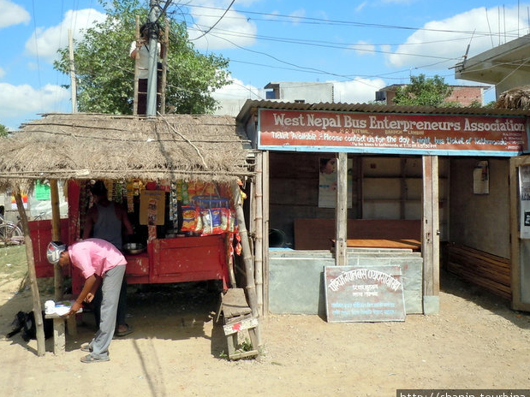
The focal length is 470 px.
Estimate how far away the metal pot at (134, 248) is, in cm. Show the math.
Edge pixels: (123, 249), (145, 249)
Actual size ≈ 31.4 cm
Size in the image = 145 - 123 = 22 px
Distance = focal length * actual size / size in the image = 470 * 31.4 / 22 = 670.8 cm
